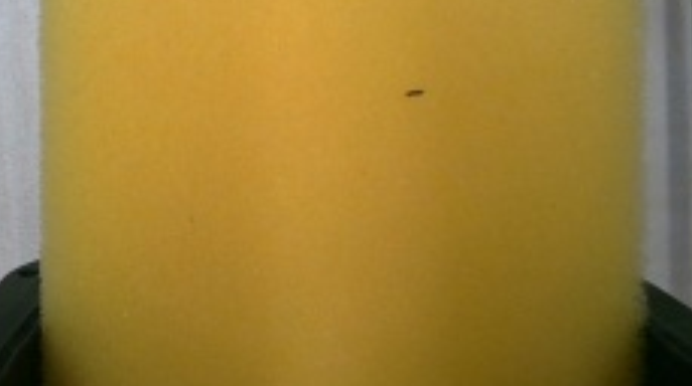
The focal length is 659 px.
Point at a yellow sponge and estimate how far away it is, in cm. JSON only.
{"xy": [339, 245], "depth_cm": 6.0}
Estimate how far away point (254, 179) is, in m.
0.06
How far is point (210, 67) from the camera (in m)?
0.06
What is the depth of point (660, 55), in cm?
15.9
